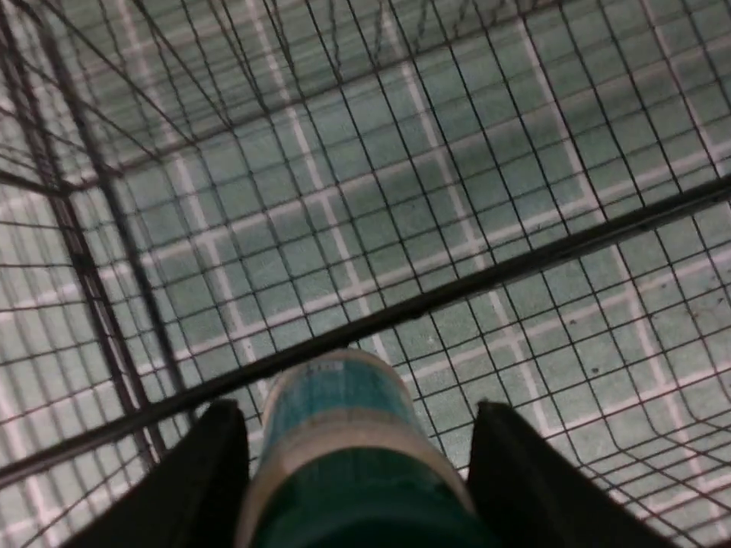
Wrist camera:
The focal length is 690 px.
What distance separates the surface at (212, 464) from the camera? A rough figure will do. ~9 cm
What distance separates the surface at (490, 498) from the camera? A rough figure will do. ~10 cm
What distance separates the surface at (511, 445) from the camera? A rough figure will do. ~10 cm
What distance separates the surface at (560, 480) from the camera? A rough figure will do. ~9 cm
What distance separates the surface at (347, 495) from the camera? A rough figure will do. ~9 cm
